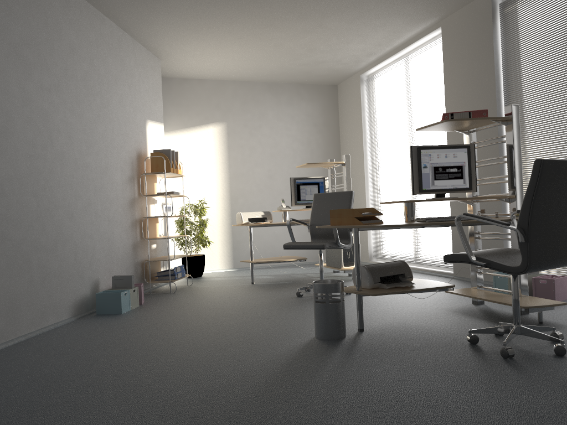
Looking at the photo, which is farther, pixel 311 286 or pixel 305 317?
pixel 311 286

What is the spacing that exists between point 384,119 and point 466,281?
2.78 m

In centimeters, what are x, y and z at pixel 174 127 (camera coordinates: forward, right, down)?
(744, -166, -129)

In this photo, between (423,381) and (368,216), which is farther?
(368,216)

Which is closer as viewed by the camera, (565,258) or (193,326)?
(565,258)

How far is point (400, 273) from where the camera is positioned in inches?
140

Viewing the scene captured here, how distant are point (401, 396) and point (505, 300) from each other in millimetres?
1724

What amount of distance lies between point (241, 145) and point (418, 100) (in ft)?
9.30

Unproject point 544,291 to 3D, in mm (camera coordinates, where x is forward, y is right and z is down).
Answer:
(4098, 2179, 659)

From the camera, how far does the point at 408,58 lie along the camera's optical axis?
646cm

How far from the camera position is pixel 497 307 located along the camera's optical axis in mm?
3934

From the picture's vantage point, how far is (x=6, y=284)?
3.49 meters

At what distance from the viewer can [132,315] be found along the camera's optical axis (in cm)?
437

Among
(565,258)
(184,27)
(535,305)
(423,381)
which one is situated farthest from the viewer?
(184,27)

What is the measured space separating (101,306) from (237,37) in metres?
3.49

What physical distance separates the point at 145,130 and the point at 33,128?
2.18 meters

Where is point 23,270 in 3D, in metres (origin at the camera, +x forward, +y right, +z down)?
(3.67, -1.94, 0.44)

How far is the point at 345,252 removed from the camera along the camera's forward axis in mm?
5992

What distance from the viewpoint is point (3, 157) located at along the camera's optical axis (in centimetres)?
351

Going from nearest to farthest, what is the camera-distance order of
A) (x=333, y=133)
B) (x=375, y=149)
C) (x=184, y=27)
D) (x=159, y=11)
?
(x=159, y=11) → (x=184, y=27) → (x=375, y=149) → (x=333, y=133)

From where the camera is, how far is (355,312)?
400 cm

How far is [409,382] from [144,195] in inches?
158

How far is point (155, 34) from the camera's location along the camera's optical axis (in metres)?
5.70
